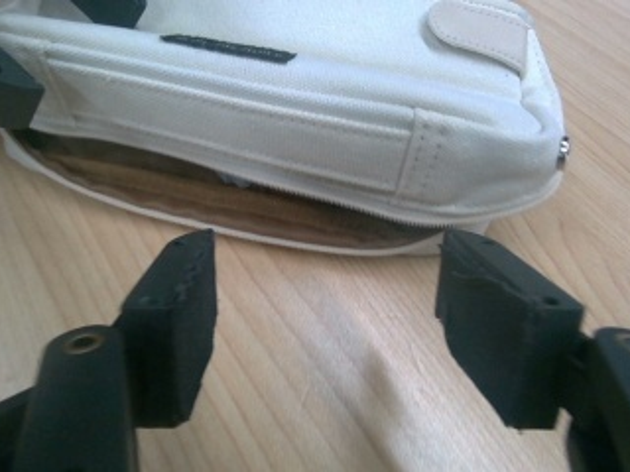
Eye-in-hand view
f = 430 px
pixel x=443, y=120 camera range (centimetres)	11.9
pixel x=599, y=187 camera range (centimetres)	18.3
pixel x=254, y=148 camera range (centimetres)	13.3
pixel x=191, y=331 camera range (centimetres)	7.6
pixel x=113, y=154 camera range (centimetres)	17.0
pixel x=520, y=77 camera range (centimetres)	14.6
